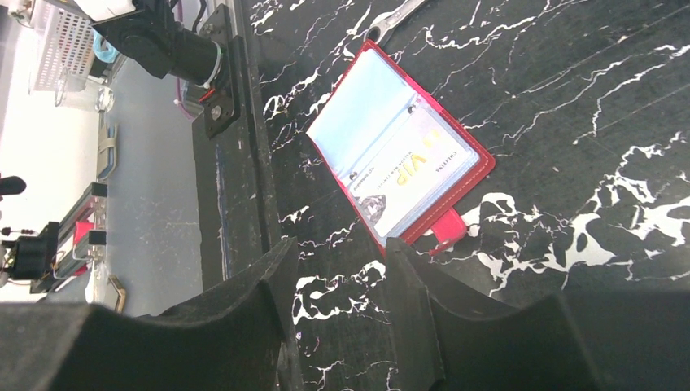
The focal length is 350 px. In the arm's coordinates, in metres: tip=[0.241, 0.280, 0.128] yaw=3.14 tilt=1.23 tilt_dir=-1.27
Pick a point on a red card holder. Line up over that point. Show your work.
Red card holder: at (439, 219)
Where the gripper would land: (450, 258)
Gap right in the picture: about -0.005 m
Gap up in the picture: about 0.026 m
Picture right, in the arm's axes = (cos(yaw), sin(yaw)) = (cos(3.14), sin(3.14)) = (-1.000, 0.002)
Picture up, in the arm's axes = (-sin(yaw), cos(yaw)) = (-0.002, -1.000)
Move = gap right * picture right + gap up * picture up = -0.005 * (-1.000, 0.002) + 0.026 * (-0.002, -1.000) = (0.005, -0.026) m
New position = tip + move = (0.241, 0.280) + (0.005, -0.026) = (0.246, 0.254) m
Length of the move = sqrt(0.005^2 + (-0.026)^2) = 0.026 m
Lined up already (within 0.02 m)? 0.026 >= 0.02, so no
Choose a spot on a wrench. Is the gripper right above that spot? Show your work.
Wrench: at (384, 24)
Where the gripper would land: (450, 258)
Gap right in the picture: about -0.036 m
Gap up in the picture: about 0.196 m
Picture right, in the arm's axes = (cos(yaw), sin(yaw)) = (cos(3.14), sin(3.14)) = (-1.000, 0.002)
Picture up, in the arm's axes = (-sin(yaw), cos(yaw)) = (-0.002, -1.000)
Move = gap right * picture right + gap up * picture up = -0.036 * (-1.000, 0.002) + 0.196 * (-0.002, -1.000) = (0.036, -0.196) m
New position = tip + move = (0.241, 0.280) + (0.036, -0.196) = (0.277, 0.084) m
Length of the move = sqrt(0.036^2 + (-0.196)^2) = 0.199 m
Lined up (within 0.02 m)? 0.199 >= 0.02, so no
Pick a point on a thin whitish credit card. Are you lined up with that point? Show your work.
Thin whitish credit card: at (415, 166)
Where the gripper would land: (450, 258)
Gap right in the picture: about -0.016 m
Gap up in the picture: about 0.065 m
Picture right, in the arm's axes = (cos(yaw), sin(yaw)) = (cos(3.14), sin(3.14)) = (-1.000, 0.002)
Picture up, in the arm's axes = (-sin(yaw), cos(yaw)) = (-0.002, -1.000)
Move = gap right * picture right + gap up * picture up = -0.016 * (-1.000, 0.002) + 0.065 * (-0.002, -1.000) = (0.016, -0.065) m
New position = tip + move = (0.241, 0.280) + (0.016, -0.065) = (0.257, 0.215) m
Length of the move = sqrt(0.016^2 + (-0.065)^2) = 0.067 m
Lined up (within 0.02 m)? 0.067 >= 0.02, so no
